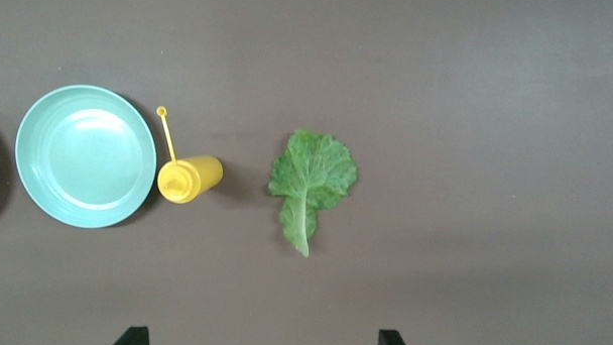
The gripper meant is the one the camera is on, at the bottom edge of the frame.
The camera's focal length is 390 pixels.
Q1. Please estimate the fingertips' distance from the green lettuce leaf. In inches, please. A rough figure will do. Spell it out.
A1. sixteen inches

